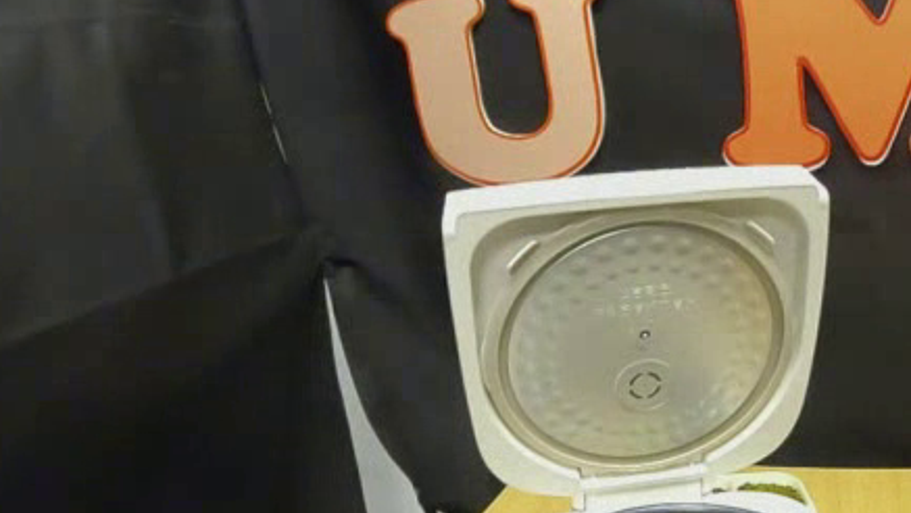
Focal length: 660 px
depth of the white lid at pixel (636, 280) The camera sees the white lid at pixel (636, 280) at a depth of 41.6 centimeters.
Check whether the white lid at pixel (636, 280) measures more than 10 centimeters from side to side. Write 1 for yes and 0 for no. 1
